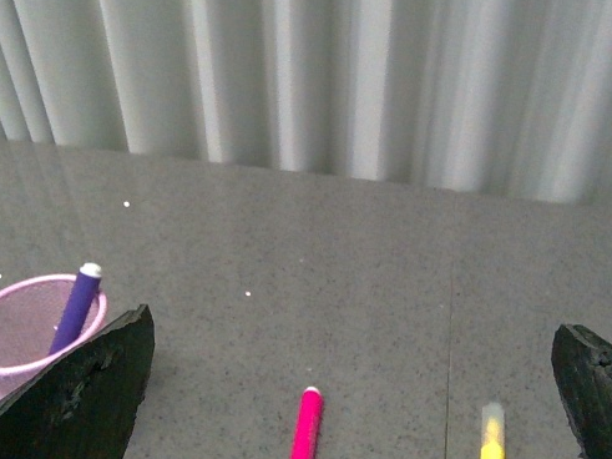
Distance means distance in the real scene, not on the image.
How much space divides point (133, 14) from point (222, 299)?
1.445 ft

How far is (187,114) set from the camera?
768 mm

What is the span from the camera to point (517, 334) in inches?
17.15

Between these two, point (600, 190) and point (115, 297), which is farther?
point (600, 190)

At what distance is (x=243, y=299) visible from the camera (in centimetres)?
48.0

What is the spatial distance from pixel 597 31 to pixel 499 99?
12.5 centimetres

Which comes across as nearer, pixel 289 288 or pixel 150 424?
pixel 150 424

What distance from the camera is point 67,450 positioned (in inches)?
2.86

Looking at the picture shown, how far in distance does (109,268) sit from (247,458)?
277 millimetres

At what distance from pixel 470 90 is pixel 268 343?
0.402 metres

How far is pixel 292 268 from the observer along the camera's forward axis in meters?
0.522

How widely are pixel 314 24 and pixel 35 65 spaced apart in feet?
1.391

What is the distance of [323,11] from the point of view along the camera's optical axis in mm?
628

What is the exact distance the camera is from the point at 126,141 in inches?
32.57

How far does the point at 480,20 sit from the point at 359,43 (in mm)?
146

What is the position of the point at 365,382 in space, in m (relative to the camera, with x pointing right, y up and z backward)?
(0.047, -0.121, -0.393)

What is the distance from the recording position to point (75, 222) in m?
0.609

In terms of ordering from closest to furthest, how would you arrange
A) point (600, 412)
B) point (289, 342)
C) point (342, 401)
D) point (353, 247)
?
1. point (600, 412)
2. point (342, 401)
3. point (289, 342)
4. point (353, 247)

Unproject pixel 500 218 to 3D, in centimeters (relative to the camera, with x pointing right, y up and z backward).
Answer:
(24.3, 1.3, -61.4)

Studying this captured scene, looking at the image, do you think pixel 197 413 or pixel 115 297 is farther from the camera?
pixel 115 297

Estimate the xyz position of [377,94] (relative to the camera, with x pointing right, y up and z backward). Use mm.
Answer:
(91, 174, -635)

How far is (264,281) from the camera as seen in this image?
50.4cm

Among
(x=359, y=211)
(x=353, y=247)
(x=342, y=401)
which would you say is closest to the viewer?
(x=342, y=401)
